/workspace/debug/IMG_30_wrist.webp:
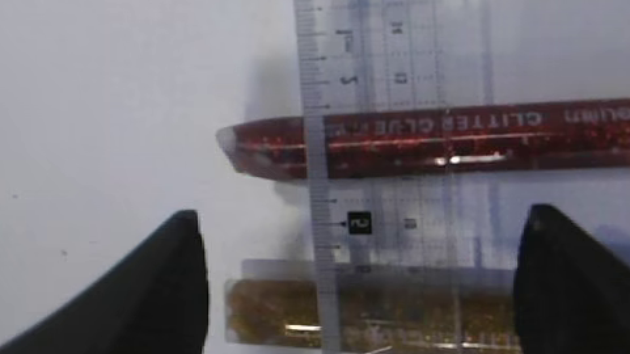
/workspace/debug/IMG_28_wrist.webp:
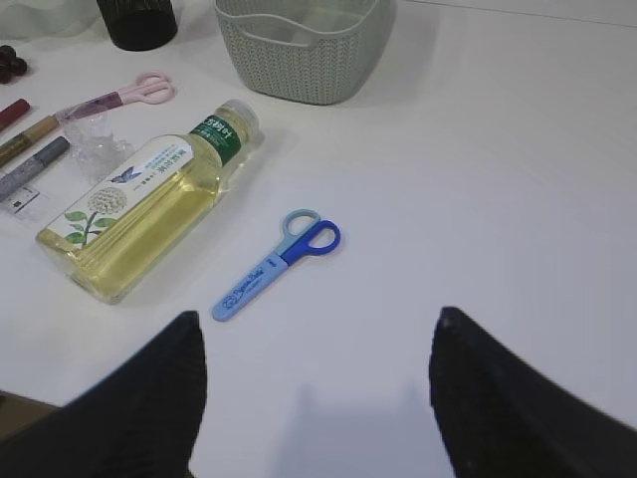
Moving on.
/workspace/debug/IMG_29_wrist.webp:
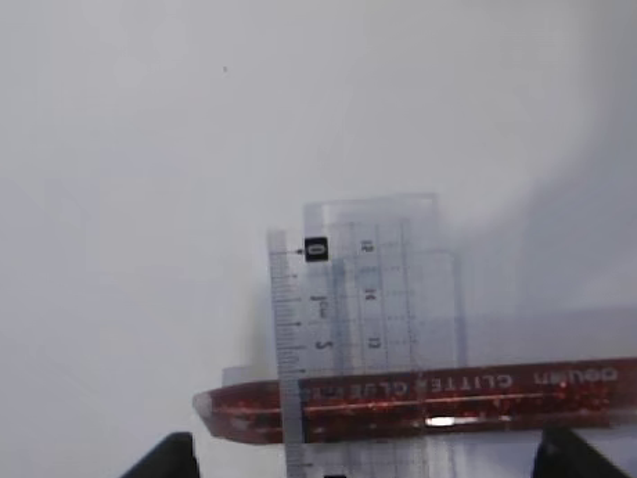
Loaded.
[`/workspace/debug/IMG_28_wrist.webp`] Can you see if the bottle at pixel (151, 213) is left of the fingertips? yes
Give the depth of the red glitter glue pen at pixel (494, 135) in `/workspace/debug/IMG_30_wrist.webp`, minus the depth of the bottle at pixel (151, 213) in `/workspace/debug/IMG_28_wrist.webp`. -23.7 cm
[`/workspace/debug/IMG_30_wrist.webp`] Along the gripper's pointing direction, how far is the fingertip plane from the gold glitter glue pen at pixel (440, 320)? about 0.6 cm
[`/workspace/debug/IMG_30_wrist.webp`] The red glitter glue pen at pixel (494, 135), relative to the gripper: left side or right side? right
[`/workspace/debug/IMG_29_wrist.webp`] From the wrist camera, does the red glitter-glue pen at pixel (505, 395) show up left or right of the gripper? right
